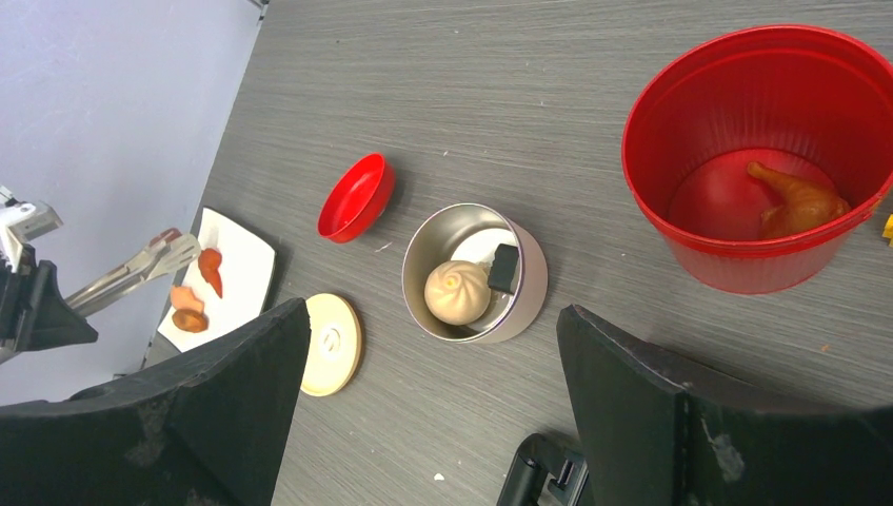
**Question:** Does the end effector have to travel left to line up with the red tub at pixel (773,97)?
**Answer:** No.

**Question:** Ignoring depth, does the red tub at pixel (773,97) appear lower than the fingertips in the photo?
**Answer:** No.

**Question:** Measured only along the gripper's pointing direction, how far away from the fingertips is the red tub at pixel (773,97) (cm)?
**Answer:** 14.6 cm.

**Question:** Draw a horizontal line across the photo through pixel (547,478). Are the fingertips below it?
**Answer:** No.

